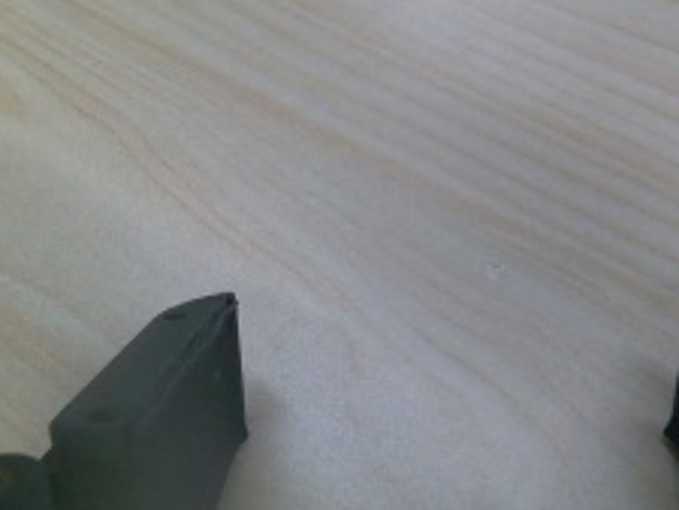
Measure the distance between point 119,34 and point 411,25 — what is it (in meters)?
0.07

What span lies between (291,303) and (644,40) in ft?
0.33

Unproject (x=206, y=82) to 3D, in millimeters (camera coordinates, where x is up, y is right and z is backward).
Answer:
(38, -29, -150)

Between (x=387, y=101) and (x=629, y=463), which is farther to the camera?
(x=387, y=101)

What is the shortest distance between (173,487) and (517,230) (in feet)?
0.26

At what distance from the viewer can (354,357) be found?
0.11 metres

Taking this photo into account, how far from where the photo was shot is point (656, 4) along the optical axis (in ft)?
0.50

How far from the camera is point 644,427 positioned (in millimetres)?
99

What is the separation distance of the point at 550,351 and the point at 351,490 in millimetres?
40

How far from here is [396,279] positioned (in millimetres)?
118

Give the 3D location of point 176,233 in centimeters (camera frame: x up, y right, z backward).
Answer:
(0.4, -3.0, -12.8)

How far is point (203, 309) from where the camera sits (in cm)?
8.4

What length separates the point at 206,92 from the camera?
148mm

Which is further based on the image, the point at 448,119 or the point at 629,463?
the point at 448,119

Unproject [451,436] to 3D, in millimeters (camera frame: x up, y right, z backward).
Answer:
(-29, 18, -101)

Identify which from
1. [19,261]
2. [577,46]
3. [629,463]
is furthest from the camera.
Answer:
[577,46]

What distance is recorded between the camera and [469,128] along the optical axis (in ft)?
0.45

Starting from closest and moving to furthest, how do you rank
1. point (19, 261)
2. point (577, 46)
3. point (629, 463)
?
1. point (629, 463)
2. point (19, 261)
3. point (577, 46)

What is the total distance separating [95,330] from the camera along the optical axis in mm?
118

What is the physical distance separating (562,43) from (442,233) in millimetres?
60

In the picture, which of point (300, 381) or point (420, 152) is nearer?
point (300, 381)

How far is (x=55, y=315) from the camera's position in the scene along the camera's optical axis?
120 millimetres

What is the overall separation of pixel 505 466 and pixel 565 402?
0.049 feet
